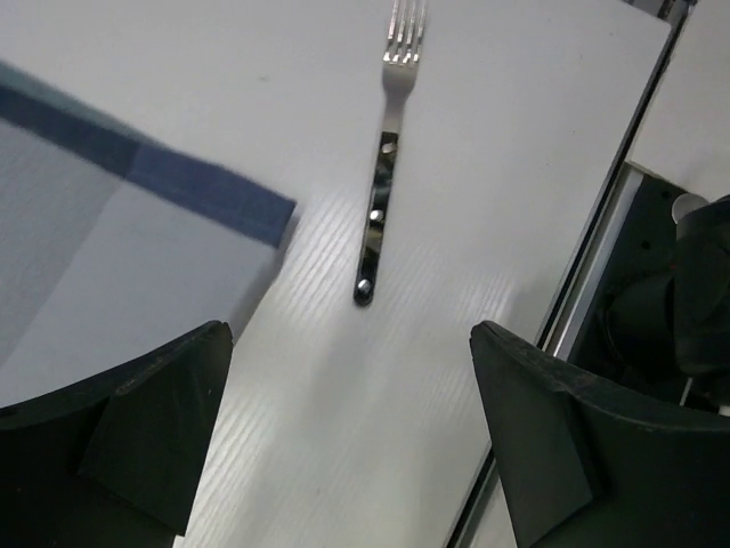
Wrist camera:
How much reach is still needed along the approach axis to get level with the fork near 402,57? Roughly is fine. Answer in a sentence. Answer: The approach depth from the fingertips to the fork near 402,57 is about 10 inches.
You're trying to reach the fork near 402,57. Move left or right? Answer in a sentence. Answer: With respect to the fingers, the fork near 402,57 is located on the right.
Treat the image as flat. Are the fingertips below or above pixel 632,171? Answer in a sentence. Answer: In the image, the fingertips are below pixel 632,171.
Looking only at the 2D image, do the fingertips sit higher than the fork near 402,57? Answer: No.
